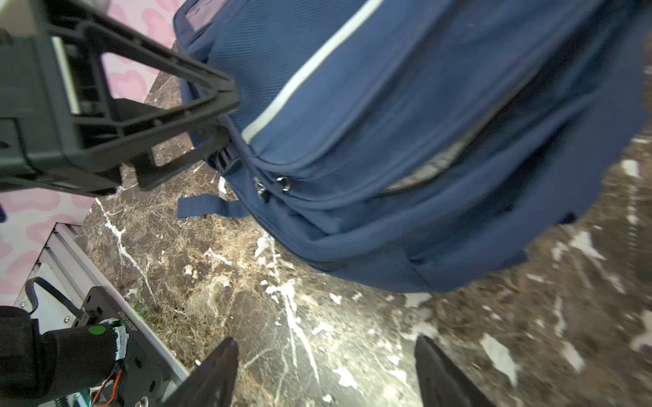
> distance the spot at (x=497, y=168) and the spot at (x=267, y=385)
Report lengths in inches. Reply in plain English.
The spot at (x=497, y=168) and the spot at (x=267, y=385) are 9.4in apart.
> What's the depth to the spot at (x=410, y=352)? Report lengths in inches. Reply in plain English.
The depth of the spot at (x=410, y=352) is 6.8in.
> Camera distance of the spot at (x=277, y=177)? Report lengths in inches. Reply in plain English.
The spot at (x=277, y=177) appears at a camera distance of 5.6in.
